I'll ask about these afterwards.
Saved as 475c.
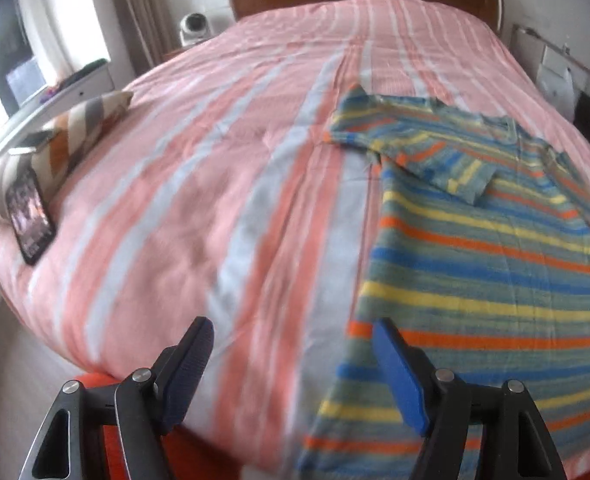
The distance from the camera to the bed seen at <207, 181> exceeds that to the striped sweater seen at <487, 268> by 0.101 m.
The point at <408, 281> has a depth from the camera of 0.201 m.
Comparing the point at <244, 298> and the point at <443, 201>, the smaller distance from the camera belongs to the point at <244, 298>.
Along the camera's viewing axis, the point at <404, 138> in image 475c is 0.324 m out.
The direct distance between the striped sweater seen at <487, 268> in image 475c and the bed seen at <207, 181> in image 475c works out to 0.313 m.
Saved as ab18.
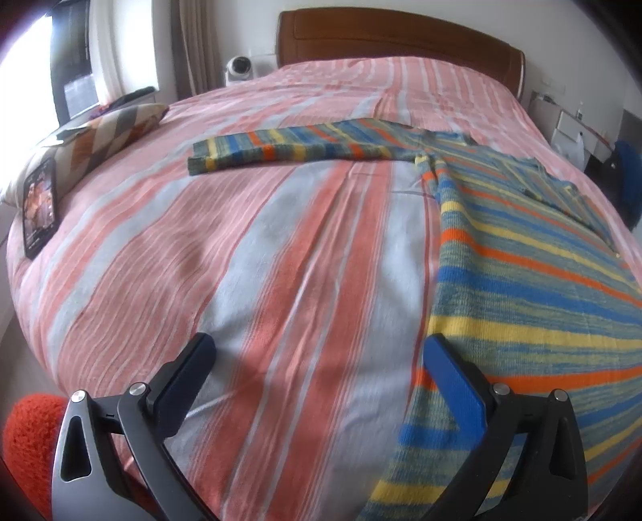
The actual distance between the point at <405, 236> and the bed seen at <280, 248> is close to 0.082 m.
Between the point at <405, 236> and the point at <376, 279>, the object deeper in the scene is the point at <405, 236>.
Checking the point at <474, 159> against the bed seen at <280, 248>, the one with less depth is the bed seen at <280, 248>.
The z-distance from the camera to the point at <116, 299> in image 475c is 0.212 m.
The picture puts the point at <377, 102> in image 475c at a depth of 0.407 m.
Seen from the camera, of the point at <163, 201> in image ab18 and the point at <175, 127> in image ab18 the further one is the point at <175, 127> in image ab18.
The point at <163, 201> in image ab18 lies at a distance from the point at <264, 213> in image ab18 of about 0.103 m.
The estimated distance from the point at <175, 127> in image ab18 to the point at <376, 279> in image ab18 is 0.483 m.
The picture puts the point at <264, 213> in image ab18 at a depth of 0.171 m.
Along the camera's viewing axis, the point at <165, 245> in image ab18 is 0.150 m out.
